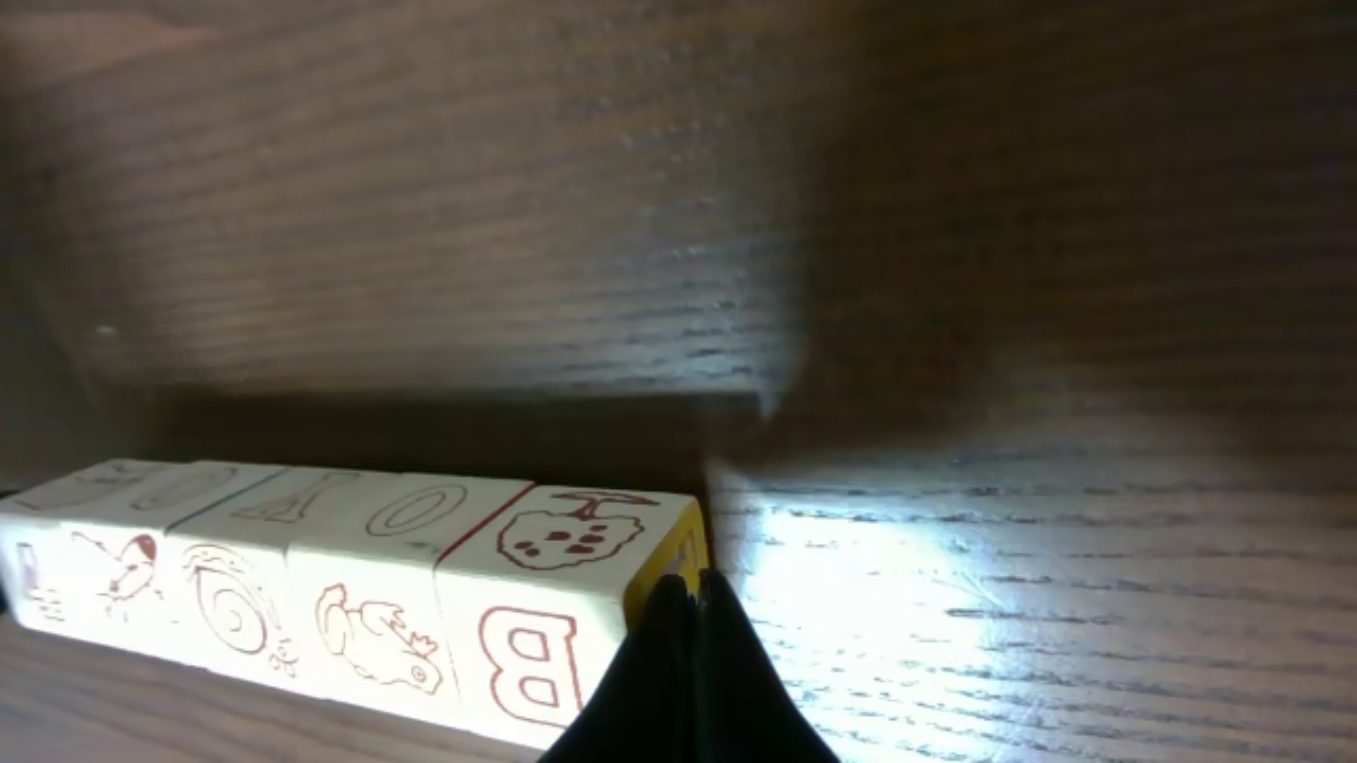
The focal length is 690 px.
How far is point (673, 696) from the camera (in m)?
0.066
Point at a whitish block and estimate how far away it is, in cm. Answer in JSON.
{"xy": [361, 562], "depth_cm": 10.0}
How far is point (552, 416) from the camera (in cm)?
12.1
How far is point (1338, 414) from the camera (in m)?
0.083
